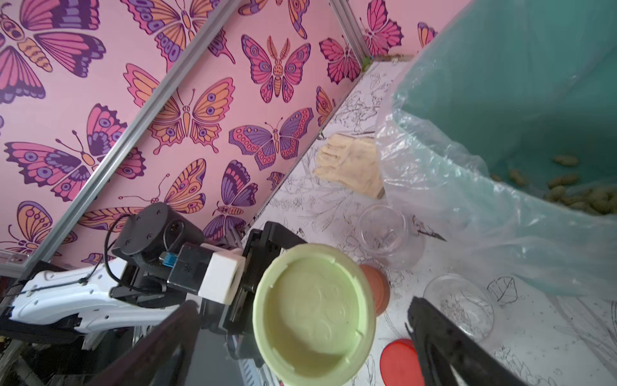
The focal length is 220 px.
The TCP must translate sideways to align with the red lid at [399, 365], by 134 mm right.
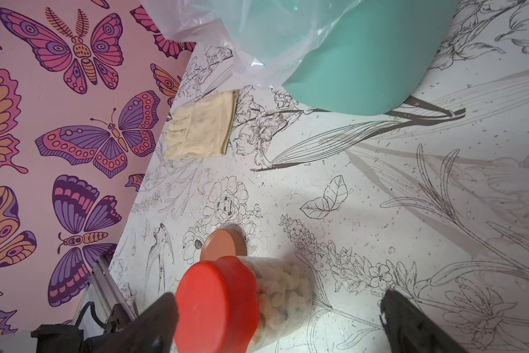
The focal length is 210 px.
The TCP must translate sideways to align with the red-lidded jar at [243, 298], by 26 mm left.
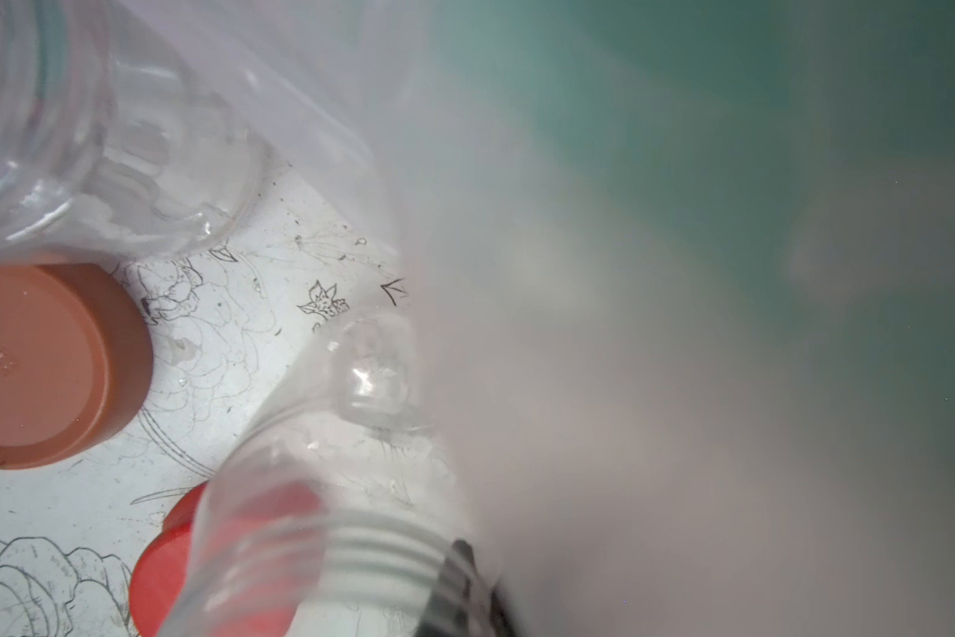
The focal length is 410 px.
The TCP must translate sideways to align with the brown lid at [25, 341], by 176 mm left.
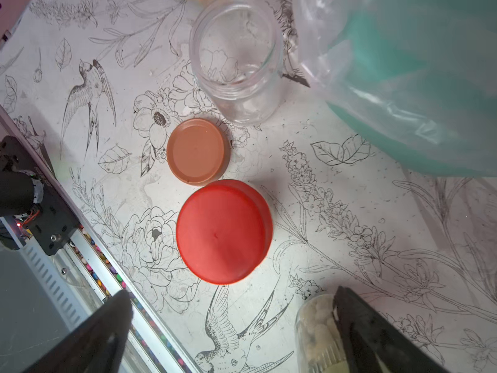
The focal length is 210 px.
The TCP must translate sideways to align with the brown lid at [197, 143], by 47 mm left.
